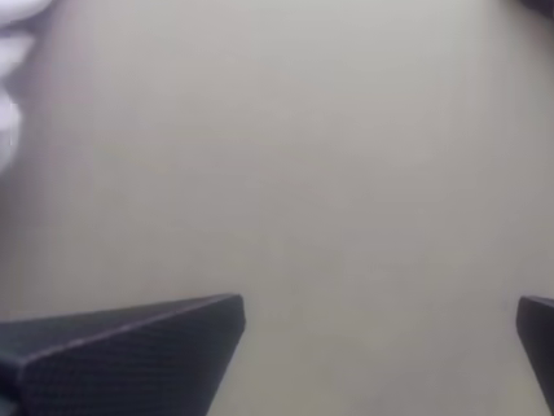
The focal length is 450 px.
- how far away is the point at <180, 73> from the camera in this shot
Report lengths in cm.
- It's about 34.5 centimeters away.
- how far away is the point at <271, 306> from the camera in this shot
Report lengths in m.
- The depth is 0.309 meters.
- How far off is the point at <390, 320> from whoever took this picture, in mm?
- About 289 millimeters.
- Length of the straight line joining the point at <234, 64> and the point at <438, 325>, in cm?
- Just about 24.5 centimeters.
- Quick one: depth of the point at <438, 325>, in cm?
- Close to 28.0 centimeters.
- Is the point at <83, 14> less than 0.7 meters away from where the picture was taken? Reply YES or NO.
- YES
